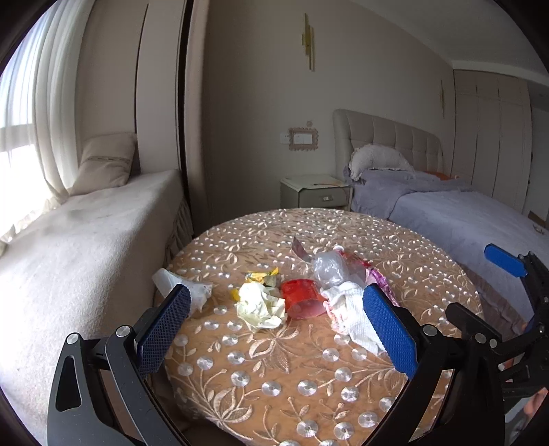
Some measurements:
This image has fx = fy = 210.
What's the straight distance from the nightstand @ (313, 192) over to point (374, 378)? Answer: 1361 millimetres
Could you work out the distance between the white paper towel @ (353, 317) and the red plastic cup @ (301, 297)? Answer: 85 millimetres
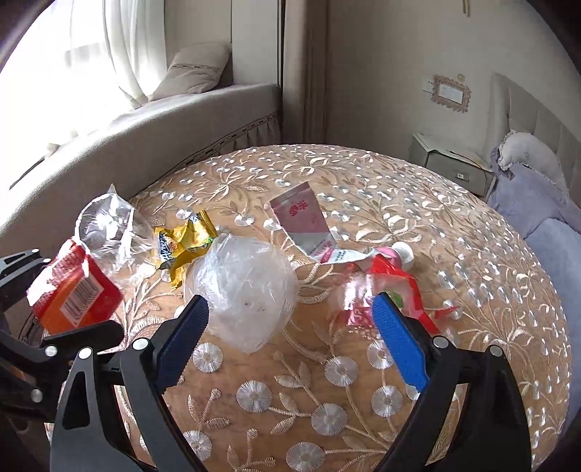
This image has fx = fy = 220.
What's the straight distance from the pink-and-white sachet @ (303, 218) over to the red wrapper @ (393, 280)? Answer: 105 millimetres
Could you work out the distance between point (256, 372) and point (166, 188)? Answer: 322 millimetres
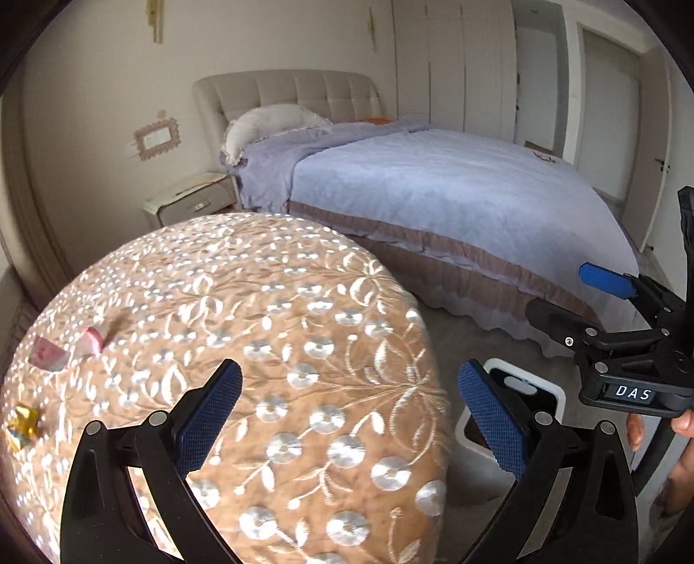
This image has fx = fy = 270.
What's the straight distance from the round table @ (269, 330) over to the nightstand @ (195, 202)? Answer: 1205 millimetres
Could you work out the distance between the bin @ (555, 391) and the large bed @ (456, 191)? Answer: 597 millimetres
